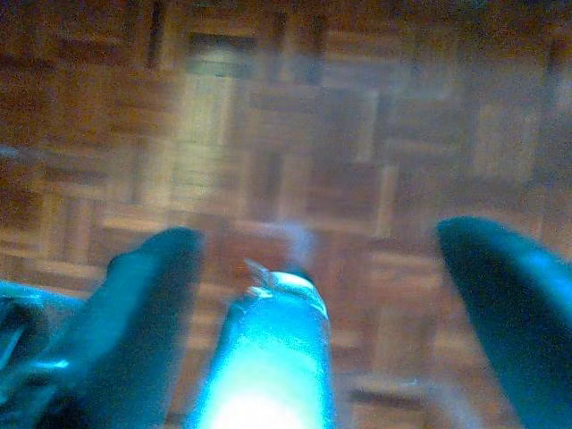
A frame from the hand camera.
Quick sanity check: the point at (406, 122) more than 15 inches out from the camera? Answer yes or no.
Yes.
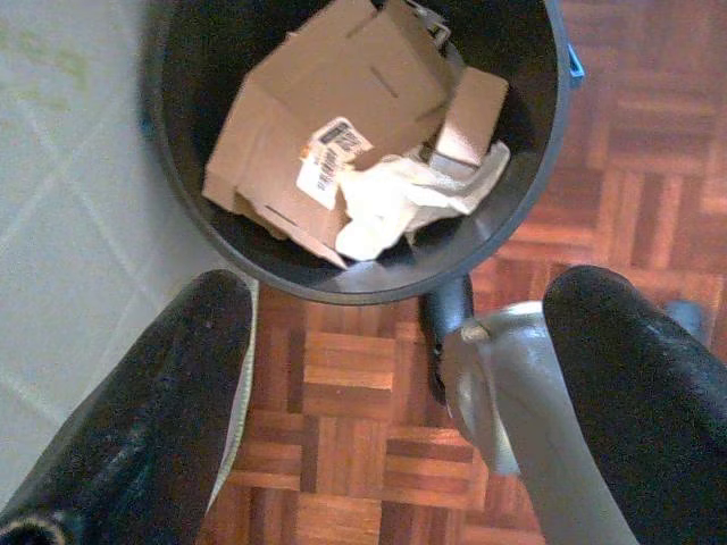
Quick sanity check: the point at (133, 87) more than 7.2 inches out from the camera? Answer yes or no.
Yes.
